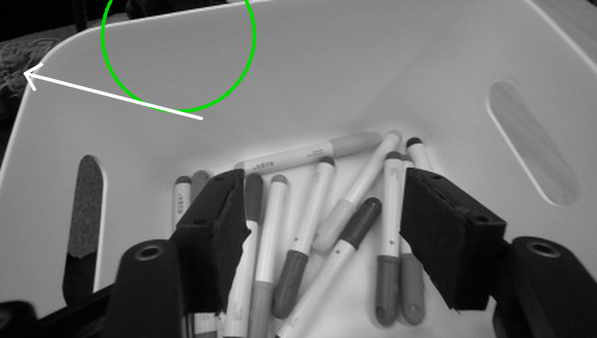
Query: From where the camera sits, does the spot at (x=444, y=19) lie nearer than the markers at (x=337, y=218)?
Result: Yes
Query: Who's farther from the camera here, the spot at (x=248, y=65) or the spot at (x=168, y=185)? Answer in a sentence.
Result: Depth comparison of the spot at (x=248, y=65) and the spot at (x=168, y=185): the farther is the spot at (x=168, y=185).
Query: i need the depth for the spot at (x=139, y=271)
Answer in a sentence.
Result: From the lens, the spot at (x=139, y=271) is about 63 mm away.
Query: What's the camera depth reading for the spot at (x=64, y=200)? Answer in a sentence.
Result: Along the camera's viewing axis, the spot at (x=64, y=200) is 148 mm out.
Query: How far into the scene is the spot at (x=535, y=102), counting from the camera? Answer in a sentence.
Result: The distance from the camera to the spot at (x=535, y=102) is 169 mm.
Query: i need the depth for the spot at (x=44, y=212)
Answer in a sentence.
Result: The photo places the spot at (x=44, y=212) at a depth of 136 mm.
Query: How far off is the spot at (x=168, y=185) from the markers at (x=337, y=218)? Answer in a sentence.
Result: The actual distance between the markers at (x=337, y=218) and the spot at (x=168, y=185) is close to 142 mm.
